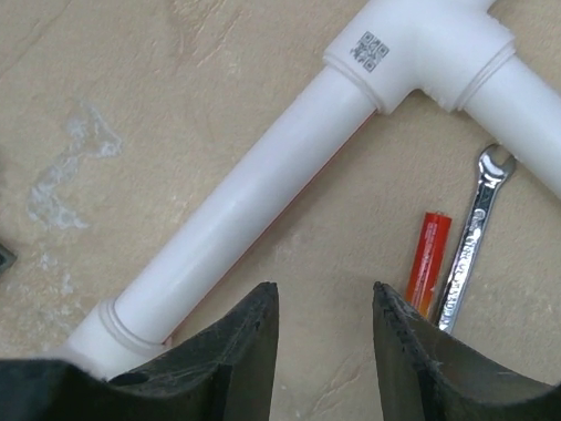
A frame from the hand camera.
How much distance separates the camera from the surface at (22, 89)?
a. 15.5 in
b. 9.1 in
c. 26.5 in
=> b.
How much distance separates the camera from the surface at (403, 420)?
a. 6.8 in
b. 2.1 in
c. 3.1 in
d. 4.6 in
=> c.
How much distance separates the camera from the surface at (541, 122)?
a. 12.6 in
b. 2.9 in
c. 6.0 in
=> c.
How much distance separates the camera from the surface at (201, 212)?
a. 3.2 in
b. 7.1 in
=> b.
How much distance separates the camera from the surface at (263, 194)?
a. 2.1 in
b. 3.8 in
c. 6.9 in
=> c.
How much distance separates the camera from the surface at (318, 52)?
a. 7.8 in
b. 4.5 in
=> a.
